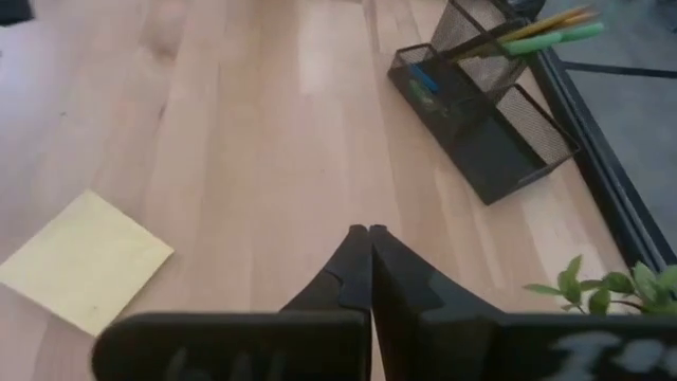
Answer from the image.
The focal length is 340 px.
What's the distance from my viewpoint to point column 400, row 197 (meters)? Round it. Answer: about 0.35 meters
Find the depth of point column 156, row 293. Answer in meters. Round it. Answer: about 0.27 meters
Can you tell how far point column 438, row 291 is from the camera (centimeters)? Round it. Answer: about 7 centimeters
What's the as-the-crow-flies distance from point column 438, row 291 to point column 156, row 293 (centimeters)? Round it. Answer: about 27 centimeters
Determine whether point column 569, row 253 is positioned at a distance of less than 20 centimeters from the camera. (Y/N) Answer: N
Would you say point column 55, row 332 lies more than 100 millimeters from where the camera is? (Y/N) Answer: Y
